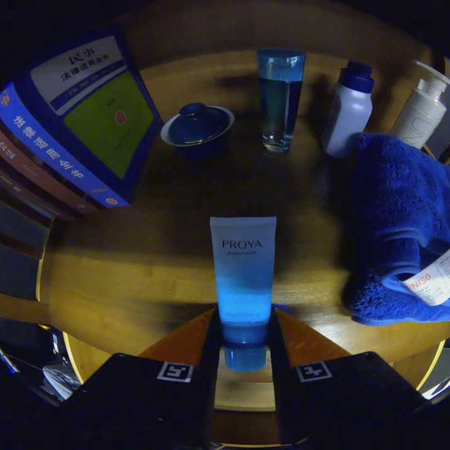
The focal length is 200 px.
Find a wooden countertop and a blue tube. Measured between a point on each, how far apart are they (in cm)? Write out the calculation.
Wooden countertop: at (135, 275), depth ≈ 16.2 cm
Blue tube: at (243, 281), depth ≈ 10.5 cm
Difference in the image plane ≈ 9.9 cm
Depth difference = 16.2 − 10.5 = 5.7 cm
Distance = √(difference in the image plane² + depth difference²) = √(9.9² + 5.7²) = 11.4 cm
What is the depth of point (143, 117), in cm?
19.6
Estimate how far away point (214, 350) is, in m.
0.09
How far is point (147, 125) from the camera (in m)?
0.21
